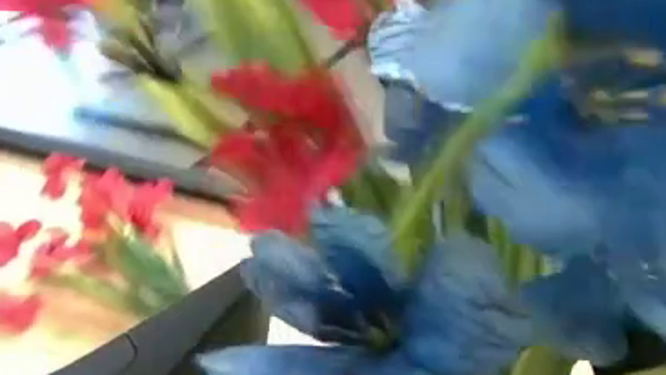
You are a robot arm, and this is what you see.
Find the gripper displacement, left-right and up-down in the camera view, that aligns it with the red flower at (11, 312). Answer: Left: 262 millimeters, down: 163 millimeters
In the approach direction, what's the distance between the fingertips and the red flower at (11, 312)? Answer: 247 millimeters
